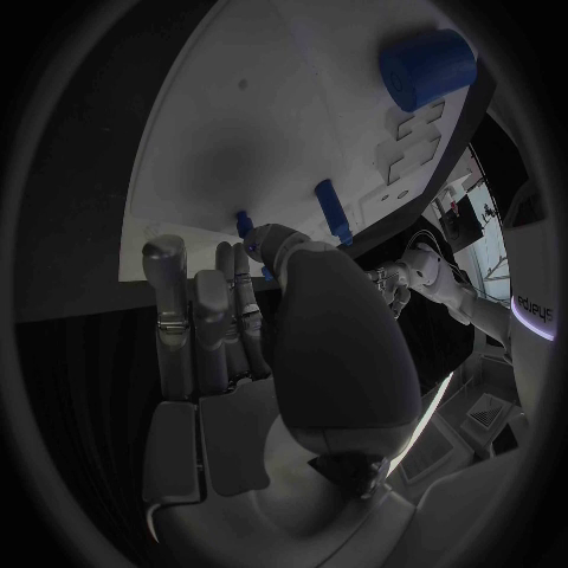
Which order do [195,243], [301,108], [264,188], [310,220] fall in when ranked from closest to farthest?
[301,108] < [264,188] < [195,243] < [310,220]

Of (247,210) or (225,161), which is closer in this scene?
(225,161)

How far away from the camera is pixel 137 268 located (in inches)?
4.86

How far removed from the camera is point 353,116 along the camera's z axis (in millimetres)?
81

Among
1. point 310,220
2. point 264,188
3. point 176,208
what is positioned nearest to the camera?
point 176,208

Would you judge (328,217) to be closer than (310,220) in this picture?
Yes

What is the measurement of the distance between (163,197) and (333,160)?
0.113 m

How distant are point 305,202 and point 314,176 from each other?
29 mm

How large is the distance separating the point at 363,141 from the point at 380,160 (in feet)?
0.109

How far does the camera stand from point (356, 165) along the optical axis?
13.0 centimetres

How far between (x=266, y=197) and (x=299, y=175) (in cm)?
2.7

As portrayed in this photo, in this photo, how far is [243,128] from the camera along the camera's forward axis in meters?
0.060

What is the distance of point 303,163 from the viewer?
9.5 centimetres

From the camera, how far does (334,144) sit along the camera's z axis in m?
0.088

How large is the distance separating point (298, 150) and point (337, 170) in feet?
0.153

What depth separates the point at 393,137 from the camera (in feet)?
0.303

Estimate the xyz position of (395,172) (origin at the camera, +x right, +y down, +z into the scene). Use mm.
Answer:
(118, -91, 123)

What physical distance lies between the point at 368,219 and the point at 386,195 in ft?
0.254

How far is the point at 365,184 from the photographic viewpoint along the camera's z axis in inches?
6.49

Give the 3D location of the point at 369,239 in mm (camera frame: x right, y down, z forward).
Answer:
(289, -113, 461)

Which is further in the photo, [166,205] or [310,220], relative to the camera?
[310,220]

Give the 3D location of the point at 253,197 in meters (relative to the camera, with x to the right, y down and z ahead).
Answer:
(-0.019, -0.049, 0.106)

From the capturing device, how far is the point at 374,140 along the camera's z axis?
105 millimetres
